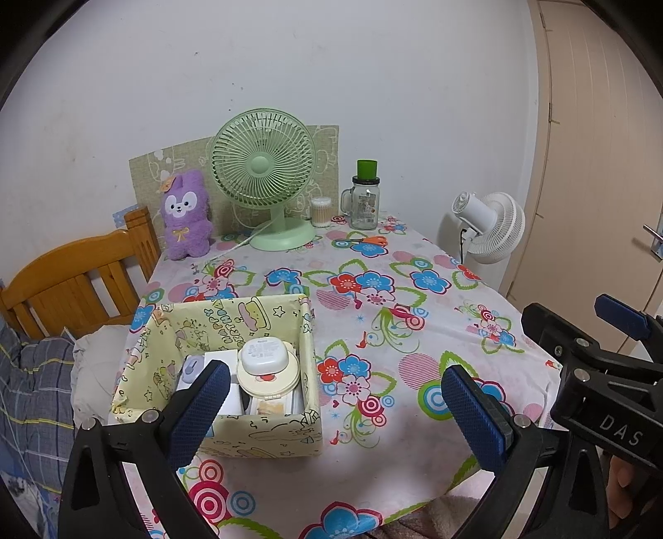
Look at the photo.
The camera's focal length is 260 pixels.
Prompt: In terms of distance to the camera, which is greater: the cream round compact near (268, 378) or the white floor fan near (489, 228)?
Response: The white floor fan is deeper.

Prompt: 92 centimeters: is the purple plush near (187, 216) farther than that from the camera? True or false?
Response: false

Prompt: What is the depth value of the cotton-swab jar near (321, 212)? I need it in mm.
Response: Its depth is about 673 millimeters.

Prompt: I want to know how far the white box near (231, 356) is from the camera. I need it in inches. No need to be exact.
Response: Roughly 11 inches from the viewpoint.

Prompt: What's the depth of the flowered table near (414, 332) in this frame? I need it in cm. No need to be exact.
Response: The flowered table near (414, 332) sits about 37 centimeters away.

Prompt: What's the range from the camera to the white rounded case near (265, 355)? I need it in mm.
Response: Looks like 259 millimeters.

